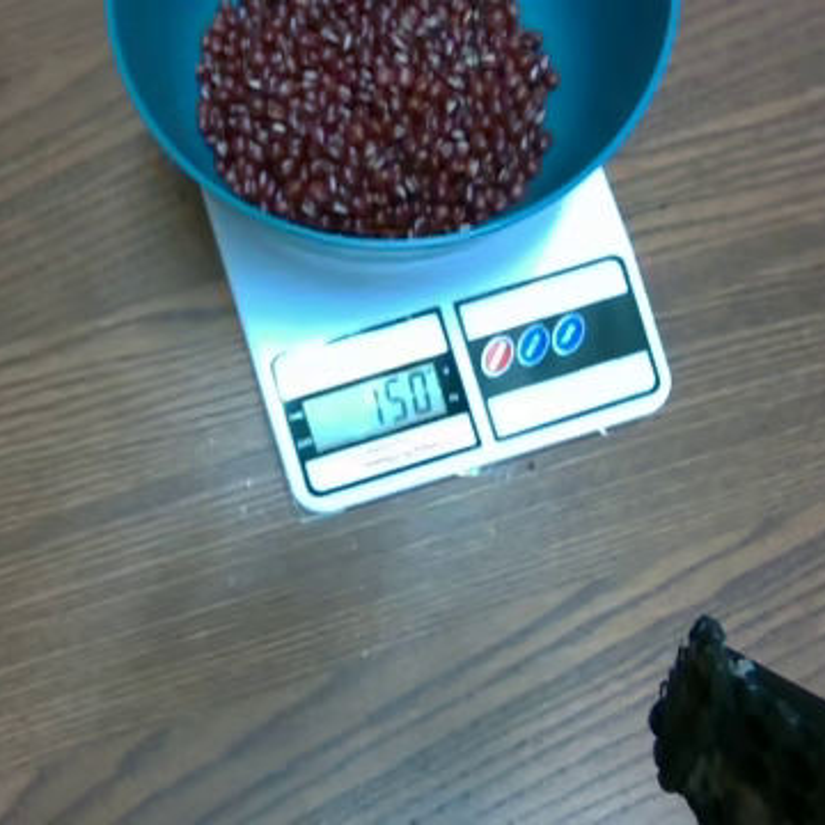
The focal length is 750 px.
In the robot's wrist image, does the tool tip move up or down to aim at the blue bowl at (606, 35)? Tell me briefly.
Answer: Up, as the camera sees it.
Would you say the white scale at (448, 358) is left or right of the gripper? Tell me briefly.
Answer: right
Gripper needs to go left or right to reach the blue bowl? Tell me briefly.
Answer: For the blue bowl, it's right.
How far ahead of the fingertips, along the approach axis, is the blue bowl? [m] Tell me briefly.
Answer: Around 0.197 meters to go.
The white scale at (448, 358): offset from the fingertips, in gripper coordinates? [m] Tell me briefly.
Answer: Shift 0.047 meters right, 0.033 meters down and 0.193 meters forward.
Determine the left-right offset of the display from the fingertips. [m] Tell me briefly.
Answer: Looks like 0.022 meters right.
